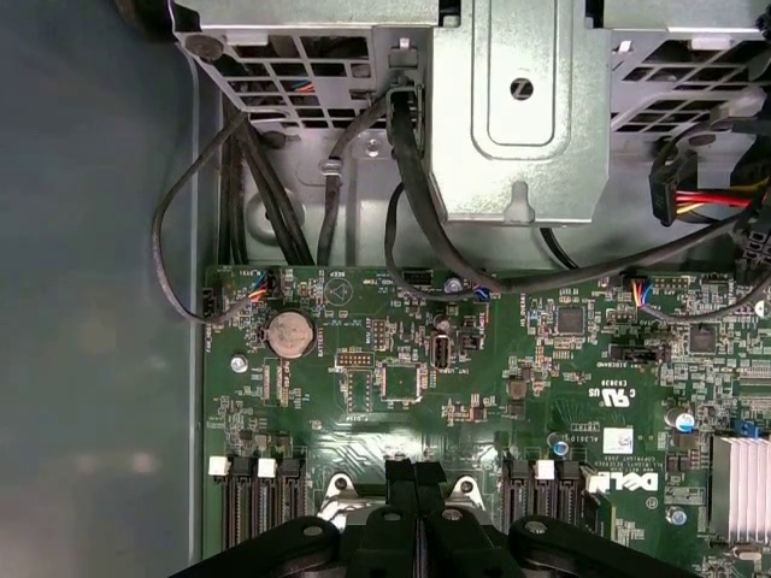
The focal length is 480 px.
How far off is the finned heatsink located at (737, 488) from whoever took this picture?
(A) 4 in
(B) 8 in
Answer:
B
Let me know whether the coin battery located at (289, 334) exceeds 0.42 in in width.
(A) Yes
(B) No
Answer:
A
